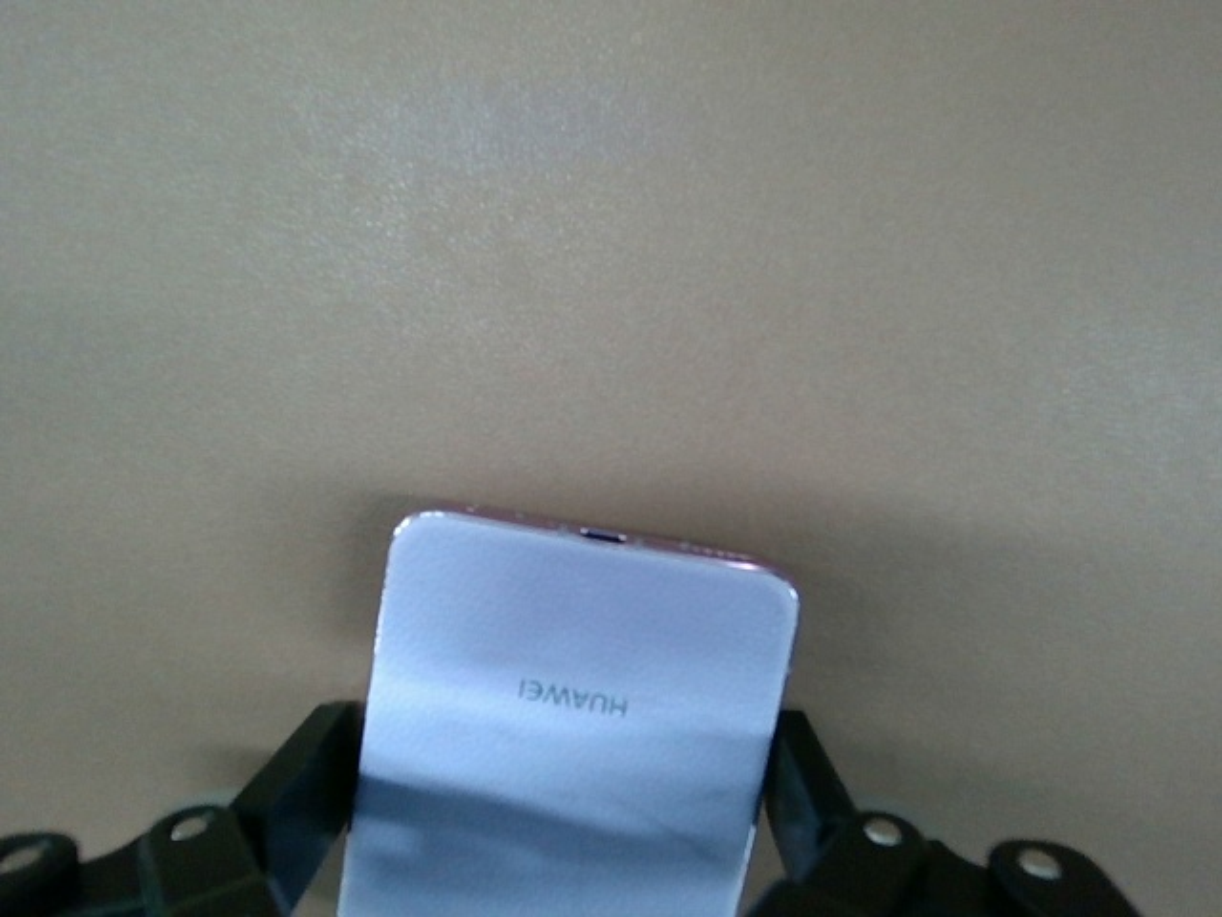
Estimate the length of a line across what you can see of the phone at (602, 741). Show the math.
Physical size ≈ 7.1 cm
Edge pixels: (367, 705), (764, 766)
Size in the image = √((764 − 367)² + (766 − 705)²) = 402 px
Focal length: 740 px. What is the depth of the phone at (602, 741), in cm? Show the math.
Depth = focal length × physical size ÷ size in the image = 740 × 7.1 ÷ 402 = 13.1 cm
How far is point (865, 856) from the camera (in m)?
0.101
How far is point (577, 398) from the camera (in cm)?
14.4
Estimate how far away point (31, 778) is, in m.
0.147
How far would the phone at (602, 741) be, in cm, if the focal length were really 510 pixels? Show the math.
Depth = focal length × physical size ÷ size in the image = 510 × 7.1 ÷ 402 = 9.0 cm
